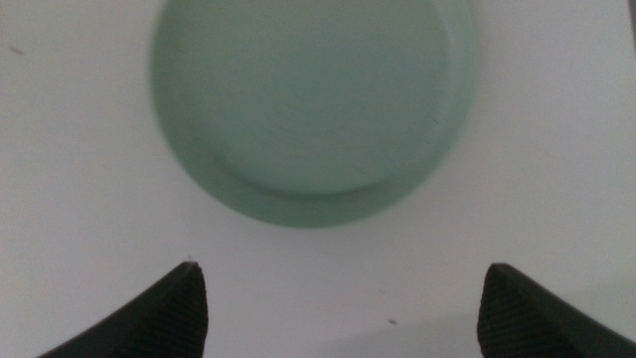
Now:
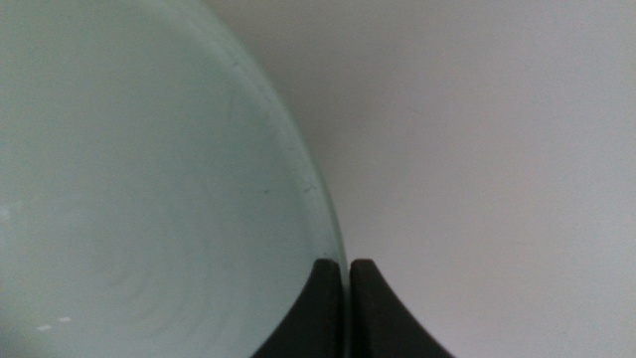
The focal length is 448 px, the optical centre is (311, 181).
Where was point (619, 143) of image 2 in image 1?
[578, 46]
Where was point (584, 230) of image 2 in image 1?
[554, 93]
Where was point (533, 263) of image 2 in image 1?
[523, 107]
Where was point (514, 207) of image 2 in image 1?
[518, 69]
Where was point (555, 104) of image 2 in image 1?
[549, 16]
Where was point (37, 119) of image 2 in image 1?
out of view
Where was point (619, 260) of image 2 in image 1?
[571, 117]
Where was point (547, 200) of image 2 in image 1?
[536, 69]
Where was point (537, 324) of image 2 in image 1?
[518, 149]
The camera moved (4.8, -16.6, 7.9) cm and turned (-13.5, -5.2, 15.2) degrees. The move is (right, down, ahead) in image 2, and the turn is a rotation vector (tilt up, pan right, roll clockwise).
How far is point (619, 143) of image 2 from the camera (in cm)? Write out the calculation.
Match in image 1: (578, 46)
Lens distortion: small
Without the rotation = (578, 46) rotated by (13.5, 5.2, -15.2) degrees = (607, -182)
Parallax in y = -182 - 143 = -325 px
Pixels from centre = -182 - 181 = -363 px
Depth = (focal length × move down - pixels from centre × move ahead) / parallax = (448 × (-16.6) - (-363) × 7.9) / (-325) = (-7436.8 - (-2867.7)) / (-325) = -4569.1 / (-325) = 14.1 cm
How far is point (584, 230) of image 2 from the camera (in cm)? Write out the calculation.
Match in image 1: (554, 93)
Lens distortion: small
Without the rotation = (554, 93) rotated by (13.5, 5.2, -15.2) degrees = (585, -111)
Parallax in y = -111 - 230 = -341 px
Pixels from centre = -111 - 181 = -292 px
Depth = (focal length × move down - pixels from centre × move ahead) / parallax = (448 × (-16.6) - (-292) × 7.9) / (-341) = (-7436.8 - (-2306.8)) / (-341) = -5130 / (-341) = 15.0 cm
